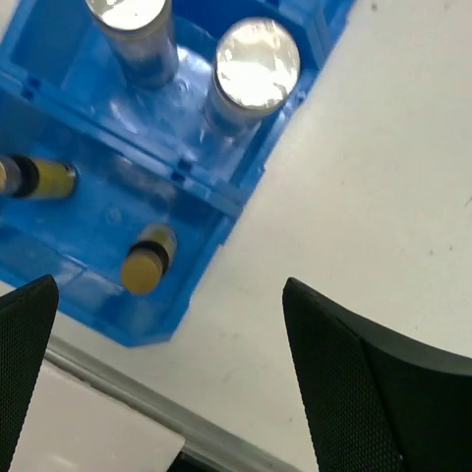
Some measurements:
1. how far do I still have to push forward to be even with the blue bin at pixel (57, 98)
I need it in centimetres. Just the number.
19.3
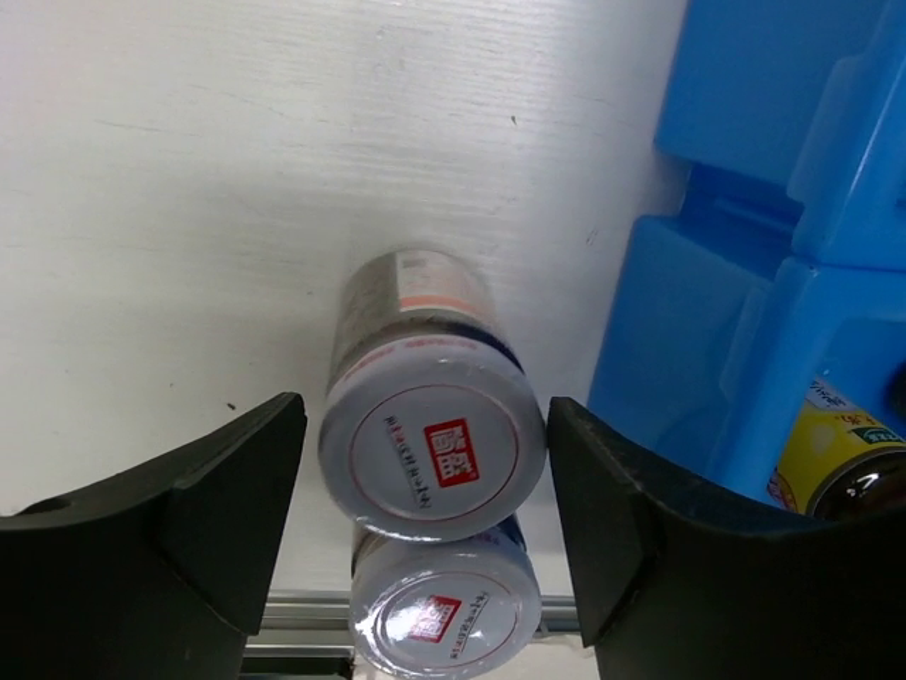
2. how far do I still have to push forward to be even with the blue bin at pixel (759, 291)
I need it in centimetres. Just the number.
1.0
